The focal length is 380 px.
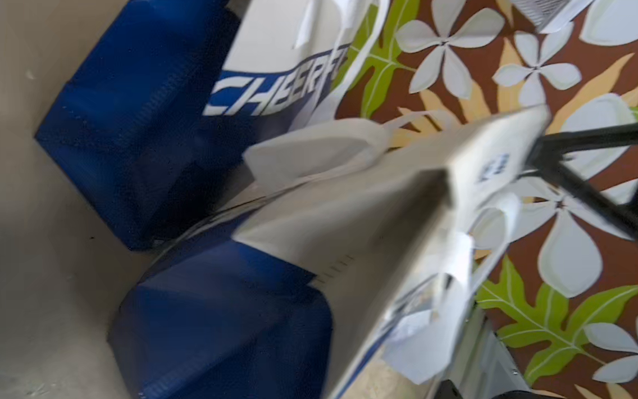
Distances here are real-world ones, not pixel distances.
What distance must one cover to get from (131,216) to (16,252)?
0.079 meters

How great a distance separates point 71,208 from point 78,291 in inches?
2.55

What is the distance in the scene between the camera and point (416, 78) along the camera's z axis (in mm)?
634

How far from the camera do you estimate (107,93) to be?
249 mm

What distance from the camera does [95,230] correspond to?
0.941 ft

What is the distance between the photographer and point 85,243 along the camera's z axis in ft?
0.905

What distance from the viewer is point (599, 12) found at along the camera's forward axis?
1.645 feet

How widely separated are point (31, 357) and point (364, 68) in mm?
604

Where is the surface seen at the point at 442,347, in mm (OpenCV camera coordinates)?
(50, 57, 152)

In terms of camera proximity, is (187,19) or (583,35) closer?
(187,19)

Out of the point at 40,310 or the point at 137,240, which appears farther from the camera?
the point at 137,240

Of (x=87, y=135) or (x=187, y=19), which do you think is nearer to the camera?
(x=187, y=19)

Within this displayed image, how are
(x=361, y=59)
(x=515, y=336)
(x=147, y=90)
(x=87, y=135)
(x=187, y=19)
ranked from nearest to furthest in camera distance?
(x=187, y=19), (x=147, y=90), (x=87, y=135), (x=361, y=59), (x=515, y=336)

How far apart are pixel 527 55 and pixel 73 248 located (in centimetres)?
57.7

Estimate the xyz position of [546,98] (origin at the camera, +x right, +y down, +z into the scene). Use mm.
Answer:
(301, -122, 547)

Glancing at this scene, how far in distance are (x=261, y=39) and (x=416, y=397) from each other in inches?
16.54

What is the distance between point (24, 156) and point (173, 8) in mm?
173

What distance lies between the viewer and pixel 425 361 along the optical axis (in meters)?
0.158

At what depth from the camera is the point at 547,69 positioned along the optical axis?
1.772 ft

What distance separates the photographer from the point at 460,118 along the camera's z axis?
2.010ft

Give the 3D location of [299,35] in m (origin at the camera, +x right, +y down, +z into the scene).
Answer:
(-0.012, -0.085, 0.223)

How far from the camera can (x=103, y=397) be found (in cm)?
23.3

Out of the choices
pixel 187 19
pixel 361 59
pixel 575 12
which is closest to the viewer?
pixel 187 19
